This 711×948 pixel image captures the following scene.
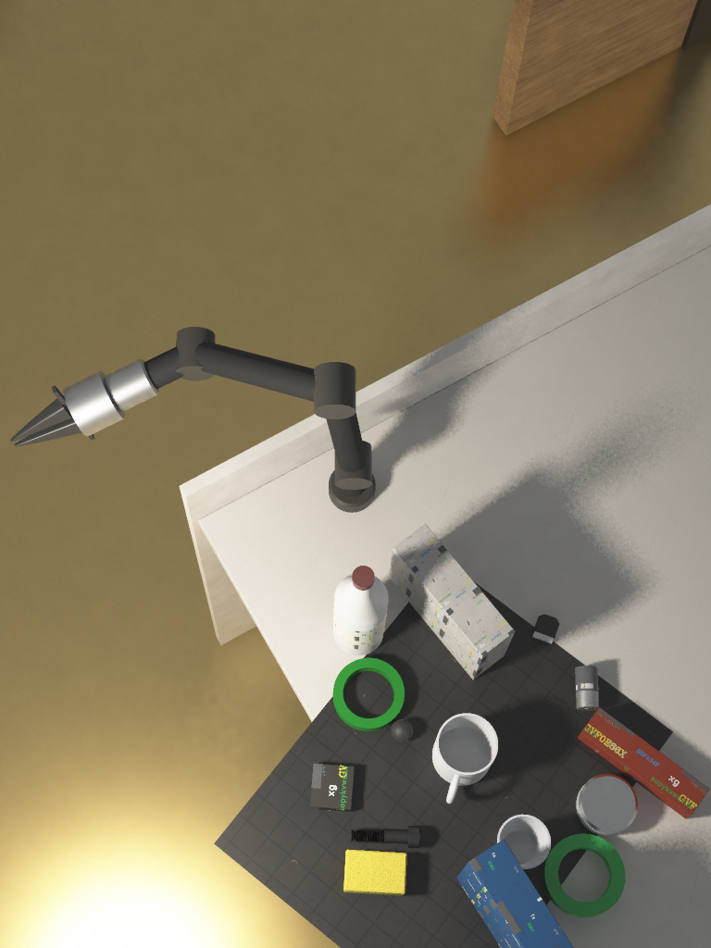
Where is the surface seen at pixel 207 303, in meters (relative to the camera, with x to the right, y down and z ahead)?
(-0.314, -0.363, 3.579)

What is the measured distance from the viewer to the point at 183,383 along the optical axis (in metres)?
3.517

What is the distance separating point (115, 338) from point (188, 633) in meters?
0.660

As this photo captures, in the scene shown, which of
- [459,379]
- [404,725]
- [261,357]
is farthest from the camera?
[459,379]

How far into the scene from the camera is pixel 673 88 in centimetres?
377.4

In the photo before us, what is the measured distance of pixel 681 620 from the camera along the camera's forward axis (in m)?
2.537

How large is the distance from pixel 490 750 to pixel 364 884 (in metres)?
0.268

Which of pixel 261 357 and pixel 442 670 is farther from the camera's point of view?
pixel 442 670

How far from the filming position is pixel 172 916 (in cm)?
316.4

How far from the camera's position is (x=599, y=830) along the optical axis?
2400 mm

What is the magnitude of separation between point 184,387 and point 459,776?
1.389m

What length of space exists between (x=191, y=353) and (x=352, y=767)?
0.640m

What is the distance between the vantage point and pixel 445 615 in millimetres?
2386

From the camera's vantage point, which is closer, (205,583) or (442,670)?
(442,670)

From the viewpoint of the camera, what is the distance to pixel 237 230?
363.6 centimetres

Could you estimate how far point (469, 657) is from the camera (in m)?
2.425

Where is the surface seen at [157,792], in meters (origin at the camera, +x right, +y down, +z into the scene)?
(-0.380, 0.613, 3.238)
